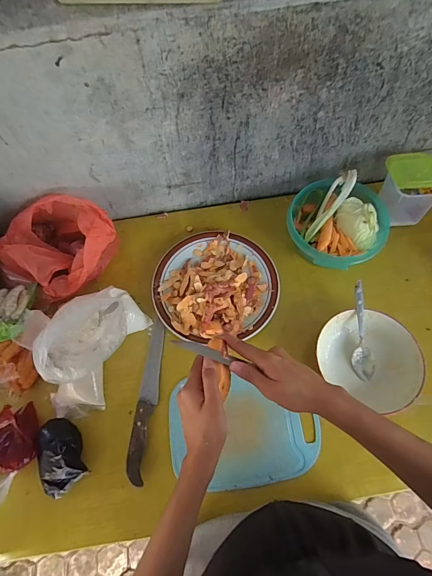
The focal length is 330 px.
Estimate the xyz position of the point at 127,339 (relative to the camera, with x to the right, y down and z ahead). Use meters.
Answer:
(-0.168, 0.098, 0.638)

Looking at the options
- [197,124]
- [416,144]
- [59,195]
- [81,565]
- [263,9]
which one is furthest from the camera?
[81,565]

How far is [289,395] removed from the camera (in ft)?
1.21

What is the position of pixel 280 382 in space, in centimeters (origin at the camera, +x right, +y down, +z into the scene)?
(7.2, 10.6, 37.3)

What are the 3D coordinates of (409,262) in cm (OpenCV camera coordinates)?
(40.6, -5.4, 70.3)

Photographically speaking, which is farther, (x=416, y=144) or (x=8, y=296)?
(x=416, y=144)

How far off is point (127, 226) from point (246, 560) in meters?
0.63

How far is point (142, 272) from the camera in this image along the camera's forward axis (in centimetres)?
70.5

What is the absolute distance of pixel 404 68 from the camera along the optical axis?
564mm

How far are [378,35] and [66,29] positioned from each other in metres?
0.45

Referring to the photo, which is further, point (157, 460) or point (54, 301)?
point (54, 301)

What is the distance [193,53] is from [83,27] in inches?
5.72

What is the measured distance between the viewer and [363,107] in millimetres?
619

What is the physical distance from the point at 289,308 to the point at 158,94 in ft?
1.43

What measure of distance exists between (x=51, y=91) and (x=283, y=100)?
36.5cm

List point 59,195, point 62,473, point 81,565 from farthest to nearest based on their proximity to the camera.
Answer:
point 81,565 → point 59,195 → point 62,473

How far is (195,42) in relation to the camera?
46.4 centimetres

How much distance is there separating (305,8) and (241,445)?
2.138ft

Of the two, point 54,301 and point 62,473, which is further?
point 54,301

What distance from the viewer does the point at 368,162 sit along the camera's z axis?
2.490 feet

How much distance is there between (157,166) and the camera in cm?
65.8

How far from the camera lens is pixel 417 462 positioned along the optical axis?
34.6 cm

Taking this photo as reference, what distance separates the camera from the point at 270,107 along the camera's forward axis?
1.902ft
